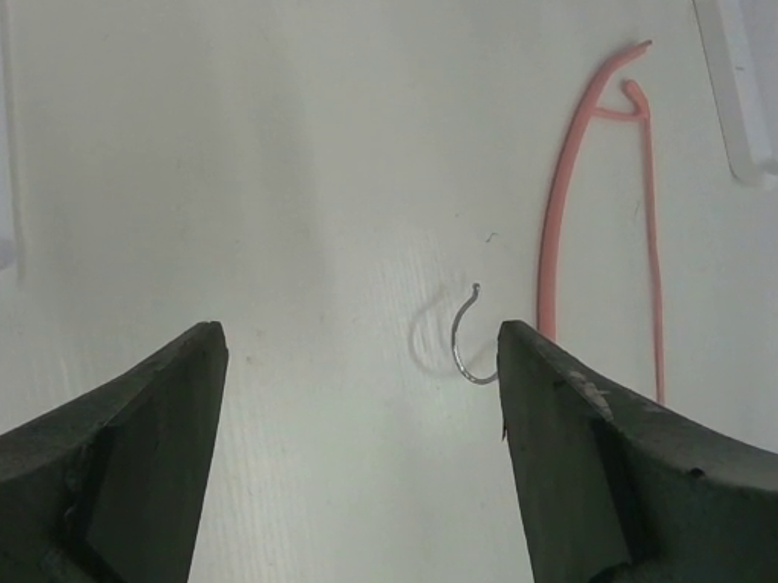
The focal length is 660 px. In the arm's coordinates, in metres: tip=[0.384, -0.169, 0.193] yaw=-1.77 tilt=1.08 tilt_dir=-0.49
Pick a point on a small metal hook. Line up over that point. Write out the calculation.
Small metal hook: at (480, 381)
Going straight down, the gripper lands at: (181, 336)
Gap right in the image ≈ 0.174 m
Gap up in the image ≈ -0.028 m
Image right, in the arm's axes = (cos(yaw), sin(yaw)) = (cos(-1.77), sin(-1.77)) = (-0.198, -0.980)
Image up, in the arm's axes = (-sin(yaw), cos(yaw)) = (0.980, -0.198)
Move = gap right × image right + gap up × image up = 0.174 × (-0.198, -0.980) + (-0.028) × (0.980, -0.198) = (-0.062, -0.165) m
Goal = tip + move = (0.384, -0.169) + (-0.062, -0.165) = (0.322, -0.334) m
Distance to move = √((-0.062)² + (-0.165)²) = 0.176 m
Lined up to begin with (within 0.02 m)? 0.176 ≥ 0.02, so no
